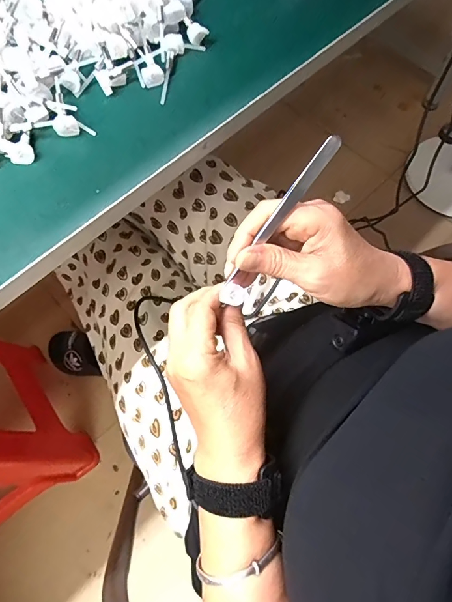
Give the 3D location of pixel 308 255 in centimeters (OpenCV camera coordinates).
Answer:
(5.9, -3.3, 26.8)

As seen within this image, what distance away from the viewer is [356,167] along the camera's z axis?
1.091 metres

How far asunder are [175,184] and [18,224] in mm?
231

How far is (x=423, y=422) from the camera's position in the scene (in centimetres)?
23.1

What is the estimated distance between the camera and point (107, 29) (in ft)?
1.102

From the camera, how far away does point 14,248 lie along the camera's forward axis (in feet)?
0.931

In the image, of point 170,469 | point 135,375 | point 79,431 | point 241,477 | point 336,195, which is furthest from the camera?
point 336,195

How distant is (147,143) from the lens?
0.313 m

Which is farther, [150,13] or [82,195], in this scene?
[150,13]

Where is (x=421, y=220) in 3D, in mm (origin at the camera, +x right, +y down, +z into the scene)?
(555, -229, 1061)

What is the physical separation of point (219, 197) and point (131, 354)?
0.223m

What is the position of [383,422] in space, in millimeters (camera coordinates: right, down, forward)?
(103, 79, 247)

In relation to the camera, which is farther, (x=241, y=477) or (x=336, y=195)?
(x=336, y=195)

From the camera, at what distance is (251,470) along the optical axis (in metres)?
0.267

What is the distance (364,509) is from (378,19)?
1.412 feet

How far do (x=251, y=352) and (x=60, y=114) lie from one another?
25.2 centimetres

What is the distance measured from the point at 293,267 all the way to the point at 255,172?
3.064 feet

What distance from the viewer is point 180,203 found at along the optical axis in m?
0.486

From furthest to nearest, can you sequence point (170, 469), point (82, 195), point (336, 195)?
point (336, 195), point (170, 469), point (82, 195)

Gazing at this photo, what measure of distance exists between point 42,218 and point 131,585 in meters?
0.870

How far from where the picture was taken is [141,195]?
30.4 centimetres

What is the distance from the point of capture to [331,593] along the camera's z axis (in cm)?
21.6

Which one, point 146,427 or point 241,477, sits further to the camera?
point 146,427
